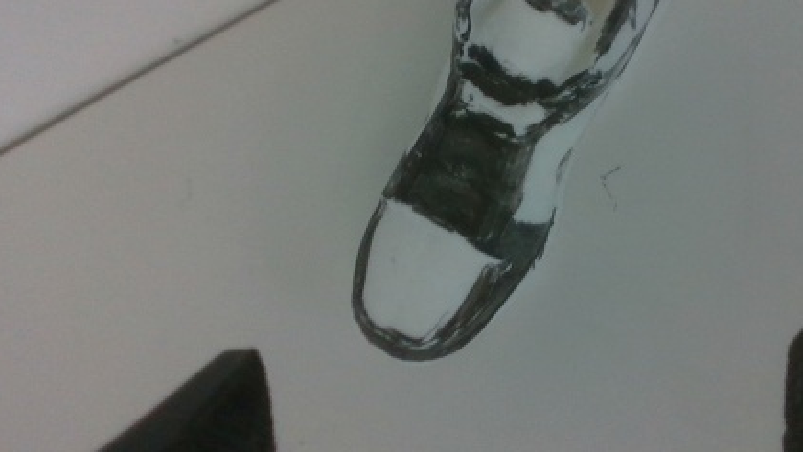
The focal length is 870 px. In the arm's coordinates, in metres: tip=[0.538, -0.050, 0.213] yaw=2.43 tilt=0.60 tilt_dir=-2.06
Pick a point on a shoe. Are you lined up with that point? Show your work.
Shoe: at (556, 8)
Where the gripper would land, going straight down: (608, 373)
Gap right in the image ≈ -0.004 m
Gap up in the image ≈ 0.103 m
Image right, in the arm's axes = (cos(yaw), sin(yaw)) = (cos(2.43), sin(2.43)) = (-0.757, 0.653)
Image up, in the arm's axes = (-sin(yaw), cos(yaw)) = (-0.653, -0.757)
Move = gap right * image right + gap up * image up = -0.004 * (-0.757, 0.653) + 0.103 * (-0.653, -0.757) = (-0.064, -0.081) m
New position = tip + move = (0.538, -0.050) + (-0.064, -0.081) = (0.474, -0.131) m
Distance to move = sqrt((-0.064)^2 + (-0.081)^2) = 0.103 m
Lined up (within 0.02 m)? 0.103 >= 0.02, so no
